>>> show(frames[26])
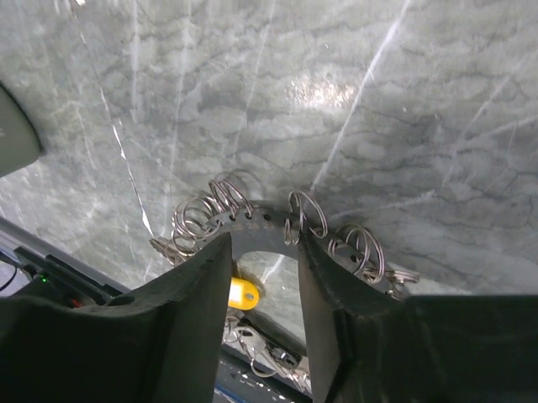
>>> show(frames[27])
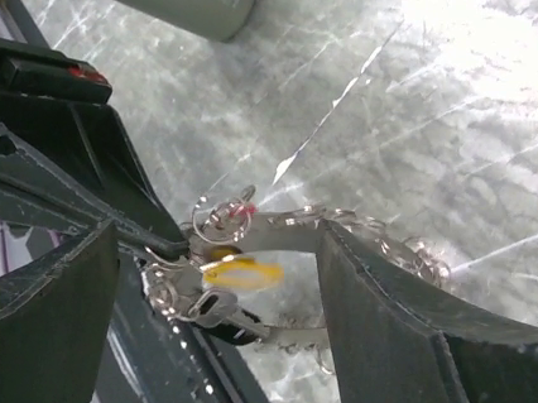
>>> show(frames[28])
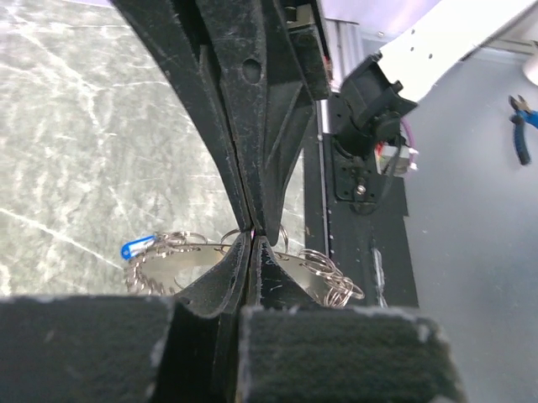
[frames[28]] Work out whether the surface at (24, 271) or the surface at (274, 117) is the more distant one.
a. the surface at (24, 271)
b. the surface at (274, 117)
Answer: a. the surface at (24, 271)
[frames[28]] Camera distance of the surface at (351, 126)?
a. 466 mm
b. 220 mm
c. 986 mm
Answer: a. 466 mm
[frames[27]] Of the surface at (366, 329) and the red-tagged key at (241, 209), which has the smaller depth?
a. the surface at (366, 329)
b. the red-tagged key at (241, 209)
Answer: a. the surface at (366, 329)
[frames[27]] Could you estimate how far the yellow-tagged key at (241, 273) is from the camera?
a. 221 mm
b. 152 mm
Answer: a. 221 mm
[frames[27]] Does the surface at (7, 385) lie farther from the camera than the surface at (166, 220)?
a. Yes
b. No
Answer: b. No
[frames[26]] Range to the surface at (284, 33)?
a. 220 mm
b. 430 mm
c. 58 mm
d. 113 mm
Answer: d. 113 mm
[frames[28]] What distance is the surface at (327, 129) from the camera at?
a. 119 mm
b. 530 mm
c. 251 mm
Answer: b. 530 mm
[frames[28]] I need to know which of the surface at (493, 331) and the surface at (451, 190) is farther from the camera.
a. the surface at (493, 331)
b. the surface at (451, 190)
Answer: b. the surface at (451, 190)
